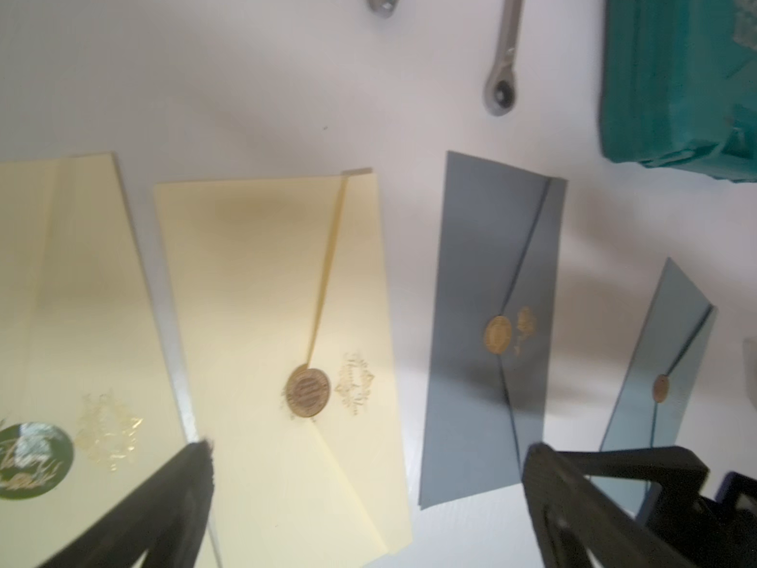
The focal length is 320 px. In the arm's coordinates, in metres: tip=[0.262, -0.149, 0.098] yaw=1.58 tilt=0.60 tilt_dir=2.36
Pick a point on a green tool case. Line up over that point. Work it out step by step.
Green tool case: at (713, 54)
Spot straight below the gripper: (296, 366)
Error right in the image ≈ 0.277 m
Error up in the image ≈ 0.184 m
Image right, in the arm's axes = (cos(yaw), sin(yaw)) = (cos(1.58), sin(1.58)) = (-0.009, 1.000)
Image up, in the arm's axes = (-sin(yaw), cos(yaw)) = (-1.000, -0.009)
Move = error right * image right + error up * image up = 0.277 * (-0.009, 1.000) + 0.184 * (-1.000, -0.009) = (-0.186, 0.275) m
New position = tip + move = (0.262, -0.149) + (-0.186, 0.275) = (0.076, 0.126) m
Distance to move = sqrt((-0.186)^2 + 0.275^2) = 0.332 m
Lined up before the move (within 0.02 m)? 0.332 >= 0.02, so no
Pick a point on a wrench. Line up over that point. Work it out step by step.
Wrench: at (500, 85)
Spot straight below the gripper: (296, 366)
Error right in the image ≈ 0.136 m
Error up in the image ≈ 0.162 m
Image right, in the arm's axes = (cos(yaw), sin(yaw)) = (cos(1.58), sin(1.58)) = (-0.009, 1.000)
Image up, in the arm's axes = (-sin(yaw), cos(yaw)) = (-1.000, -0.009)
Move = error right * image right + error up * image up = 0.136 * (-0.009, 1.000) + 0.162 * (-1.000, -0.009) = (-0.163, 0.135) m
New position = tip + move = (0.262, -0.149) + (-0.163, 0.135) = (0.099, -0.014) m
Distance to move = sqrt((-0.163)^2 + 0.135^2) = 0.212 m
Lined up before the move (within 0.02 m)? 0.212 >= 0.02, so no
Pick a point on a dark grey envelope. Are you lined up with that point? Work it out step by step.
Dark grey envelope: at (503, 203)
Spot straight below the gripper: (296, 366)
Error right in the image ≈ 0.145 m
Error up in the image ≈ 0.090 m
Image right, in the arm's axes = (cos(yaw), sin(yaw)) = (cos(1.58), sin(1.58)) = (-0.009, 1.000)
Image up, in the arm's axes = (-sin(yaw), cos(yaw)) = (-1.000, -0.009)
Move = error right * image right + error up * image up = 0.145 * (-0.009, 1.000) + 0.090 * (-1.000, -0.009) = (-0.091, 0.144) m
New position = tip + move = (0.262, -0.149) + (-0.091, 0.144) = (0.171, -0.005) m
Distance to move = sqrt((-0.091)^2 + 0.144^2) = 0.170 m
Lined up (within 0.02 m)? 0.170 >= 0.02, so no
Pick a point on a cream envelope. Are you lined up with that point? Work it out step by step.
Cream envelope: at (274, 248)
Spot straight below the gripper: (296, 366)
Error right in the image ≈ -0.010 m
Error up in the image ≈ 0.060 m
Image right, in the arm's axes = (cos(yaw), sin(yaw)) = (cos(1.58), sin(1.58)) = (-0.009, 1.000)
Image up, in the arm's axes = (-sin(yaw), cos(yaw)) = (-1.000, -0.009)
Move = error right * image right + error up * image up = -0.010 * (-0.009, 1.000) + 0.060 * (-1.000, -0.009) = (-0.060, -0.011) m
New position = tip + move = (0.262, -0.149) + (-0.060, -0.011) = (0.202, -0.160) m
Distance to move = sqrt((-0.060)^2 + (-0.011)^2) = 0.061 m
Lined up (within 0.02 m)? 0.061 >= 0.02, so no
